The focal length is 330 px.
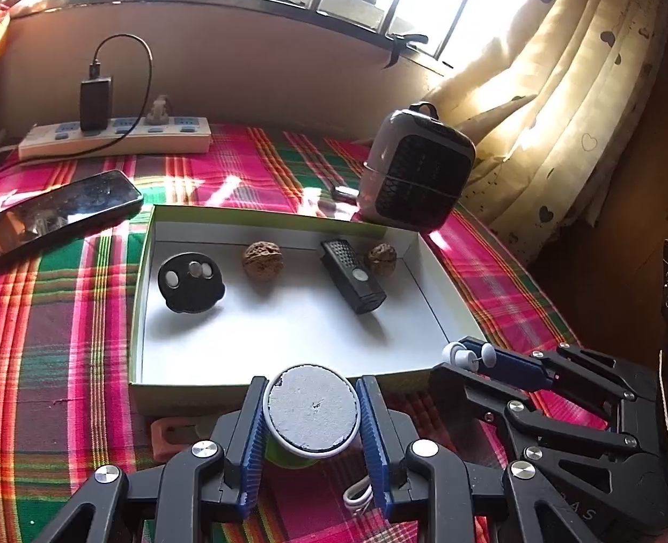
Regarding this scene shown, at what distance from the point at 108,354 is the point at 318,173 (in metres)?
0.348

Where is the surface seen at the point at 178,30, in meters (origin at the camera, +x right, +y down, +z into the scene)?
(-0.225, -0.377, 0.365)

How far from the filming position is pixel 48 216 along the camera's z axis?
7.79 inches

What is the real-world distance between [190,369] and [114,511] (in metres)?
0.132

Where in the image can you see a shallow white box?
(140, 345)

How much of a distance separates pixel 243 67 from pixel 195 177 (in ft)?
0.854

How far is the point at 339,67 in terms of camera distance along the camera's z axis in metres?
0.506

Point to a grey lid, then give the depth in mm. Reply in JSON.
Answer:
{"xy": [313, 409], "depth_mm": 99}

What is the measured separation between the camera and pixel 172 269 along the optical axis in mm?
191

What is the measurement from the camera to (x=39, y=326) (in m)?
0.148

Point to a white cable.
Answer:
(358, 498)

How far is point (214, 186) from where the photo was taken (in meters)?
0.325

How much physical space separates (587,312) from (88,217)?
118.7 cm

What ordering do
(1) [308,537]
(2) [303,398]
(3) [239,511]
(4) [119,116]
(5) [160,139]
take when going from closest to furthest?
1. (3) [239,511]
2. (2) [303,398]
3. (1) [308,537]
4. (5) [160,139]
5. (4) [119,116]

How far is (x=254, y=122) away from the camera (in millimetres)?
520

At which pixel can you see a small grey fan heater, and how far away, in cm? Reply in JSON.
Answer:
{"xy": [417, 167], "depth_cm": 32.7}

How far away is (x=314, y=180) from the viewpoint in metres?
0.411

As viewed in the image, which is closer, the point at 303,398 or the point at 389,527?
the point at 303,398

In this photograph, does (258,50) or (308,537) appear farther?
(258,50)

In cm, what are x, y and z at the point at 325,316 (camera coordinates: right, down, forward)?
(-0.6, 3.3, 24.1)

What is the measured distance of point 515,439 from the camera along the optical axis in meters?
0.104

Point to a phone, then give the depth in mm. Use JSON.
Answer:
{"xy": [57, 213], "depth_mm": 205}
